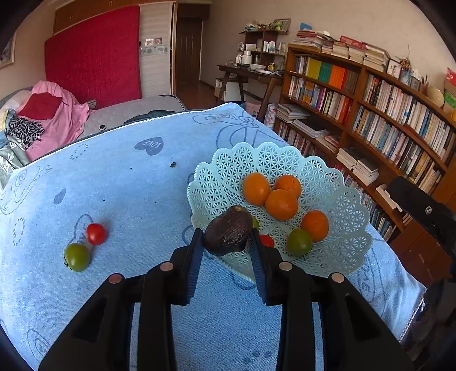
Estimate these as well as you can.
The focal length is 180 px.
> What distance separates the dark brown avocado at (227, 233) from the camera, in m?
0.103 m.
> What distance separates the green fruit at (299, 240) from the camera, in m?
0.167 m.
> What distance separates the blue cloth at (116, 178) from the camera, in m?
0.256 m.
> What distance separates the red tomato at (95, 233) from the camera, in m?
0.163 m.
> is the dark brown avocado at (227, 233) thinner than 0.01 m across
No.
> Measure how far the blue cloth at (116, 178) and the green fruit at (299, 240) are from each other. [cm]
28.7 cm.
